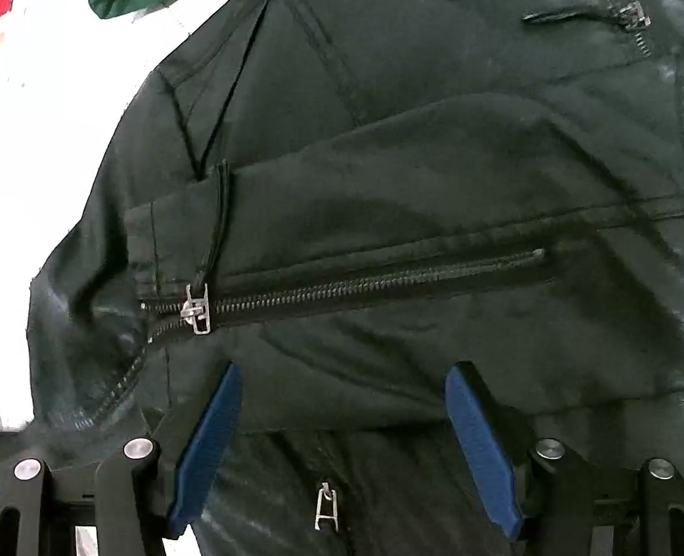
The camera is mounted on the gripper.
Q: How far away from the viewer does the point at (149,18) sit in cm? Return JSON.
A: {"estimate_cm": 24.9}
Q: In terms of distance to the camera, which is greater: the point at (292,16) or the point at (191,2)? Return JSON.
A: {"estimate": "point at (191,2)"}
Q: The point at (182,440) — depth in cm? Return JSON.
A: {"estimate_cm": 7.4}
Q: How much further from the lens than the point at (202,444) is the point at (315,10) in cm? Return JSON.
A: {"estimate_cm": 10.6}
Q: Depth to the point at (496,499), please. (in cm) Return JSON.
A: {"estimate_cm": 6.7}
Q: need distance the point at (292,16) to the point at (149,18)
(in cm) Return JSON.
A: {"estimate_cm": 15.8}
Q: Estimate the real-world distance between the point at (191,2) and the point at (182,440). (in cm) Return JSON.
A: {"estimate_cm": 29.8}
